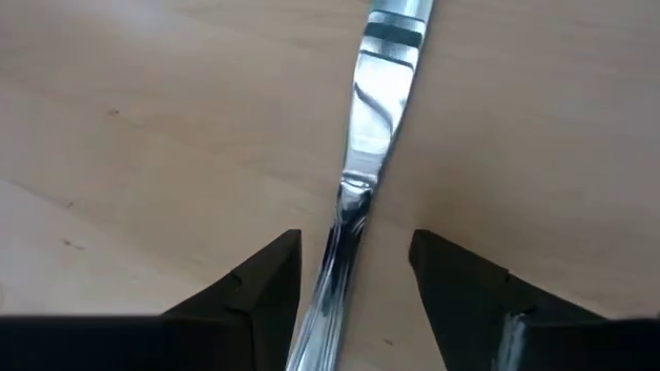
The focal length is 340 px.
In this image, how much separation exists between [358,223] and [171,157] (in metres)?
0.079

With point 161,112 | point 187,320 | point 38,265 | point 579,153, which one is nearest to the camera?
point 187,320

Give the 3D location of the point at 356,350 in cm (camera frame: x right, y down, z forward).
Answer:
(0.9, 5.7, 11.7)

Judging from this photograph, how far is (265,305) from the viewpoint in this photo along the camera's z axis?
0.065 m

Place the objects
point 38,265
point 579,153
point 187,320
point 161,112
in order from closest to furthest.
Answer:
point 187,320, point 579,153, point 161,112, point 38,265

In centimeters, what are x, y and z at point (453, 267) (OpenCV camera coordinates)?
(2.9, 1.9, 7.9)

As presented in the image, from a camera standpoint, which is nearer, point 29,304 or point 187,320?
point 187,320

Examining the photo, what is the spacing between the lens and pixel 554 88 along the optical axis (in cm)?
9.8

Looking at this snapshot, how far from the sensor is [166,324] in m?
0.035

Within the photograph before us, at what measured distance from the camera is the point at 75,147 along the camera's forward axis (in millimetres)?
148

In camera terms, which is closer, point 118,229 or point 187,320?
point 187,320

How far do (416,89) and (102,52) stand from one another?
0.130 m

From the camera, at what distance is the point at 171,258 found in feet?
0.445

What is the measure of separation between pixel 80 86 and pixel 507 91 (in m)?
0.168

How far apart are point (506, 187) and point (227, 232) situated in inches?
3.82

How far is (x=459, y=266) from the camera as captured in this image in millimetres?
76

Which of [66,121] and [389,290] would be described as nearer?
[389,290]

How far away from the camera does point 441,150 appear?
107 mm

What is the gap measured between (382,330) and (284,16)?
0.114 meters

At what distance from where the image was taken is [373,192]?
113 millimetres

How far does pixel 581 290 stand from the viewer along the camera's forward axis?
98 millimetres

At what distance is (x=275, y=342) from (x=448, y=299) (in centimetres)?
4.2

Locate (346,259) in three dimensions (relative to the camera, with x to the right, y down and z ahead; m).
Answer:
(0.005, 0.025, 0.114)
